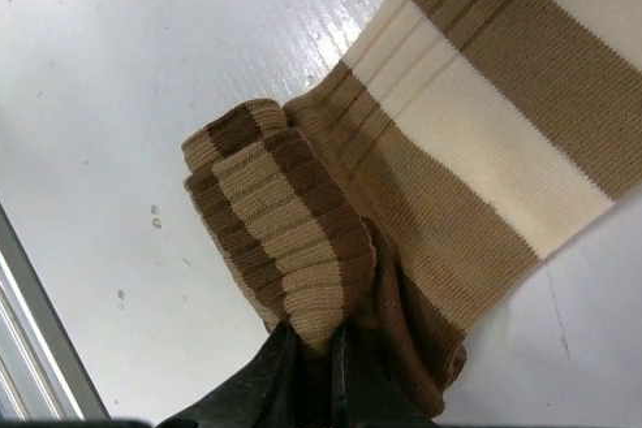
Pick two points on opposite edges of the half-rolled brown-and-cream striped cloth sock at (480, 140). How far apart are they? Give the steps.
Actual span: about 7.6 cm
Opposite edges: (379, 12), (561, 244)
Span in the image = sqrt((561 - 379)^2 + (244 - 12)^2) = 295 px
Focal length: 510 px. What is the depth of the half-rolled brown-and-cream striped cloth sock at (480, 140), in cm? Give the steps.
Distance = focal length * actual span / span in the image = 510 * 7.6 / 295 = 13.1 cm
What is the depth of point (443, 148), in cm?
13.3
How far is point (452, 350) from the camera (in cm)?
14.0
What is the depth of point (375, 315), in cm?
14.1
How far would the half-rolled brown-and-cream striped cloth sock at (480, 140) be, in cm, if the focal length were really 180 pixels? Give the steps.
Distance = focal length * actual span / span in the image = 180 * 7.6 / 295 = 4.6 cm
